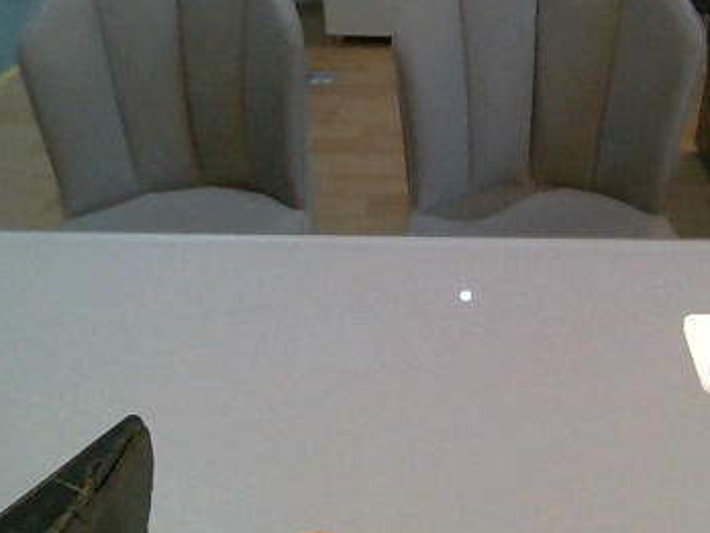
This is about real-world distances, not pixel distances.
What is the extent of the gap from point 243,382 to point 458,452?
180 mm

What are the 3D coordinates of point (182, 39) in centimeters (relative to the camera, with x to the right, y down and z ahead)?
(-26.8, -35.5, 129.5)

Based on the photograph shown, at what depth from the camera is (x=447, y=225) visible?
131.5 cm

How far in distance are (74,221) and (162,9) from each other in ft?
1.27

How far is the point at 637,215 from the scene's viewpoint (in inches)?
50.88

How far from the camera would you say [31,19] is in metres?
1.25

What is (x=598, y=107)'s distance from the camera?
1.23 meters

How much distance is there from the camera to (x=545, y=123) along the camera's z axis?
1272 millimetres

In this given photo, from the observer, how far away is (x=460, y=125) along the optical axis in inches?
50.48

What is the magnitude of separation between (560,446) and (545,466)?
0.02m

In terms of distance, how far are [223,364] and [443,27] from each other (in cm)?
72.2

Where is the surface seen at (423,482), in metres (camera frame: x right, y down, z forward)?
(0.046, 0.144, 0.540)

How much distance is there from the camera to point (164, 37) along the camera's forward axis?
1.29 meters

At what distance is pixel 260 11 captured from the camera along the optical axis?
4.026 ft

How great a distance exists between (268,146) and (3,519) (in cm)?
128.2

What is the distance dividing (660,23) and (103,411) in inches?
35.98

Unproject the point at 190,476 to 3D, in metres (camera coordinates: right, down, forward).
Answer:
(-0.110, 0.142, 0.558)

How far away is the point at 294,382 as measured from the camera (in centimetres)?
63.7
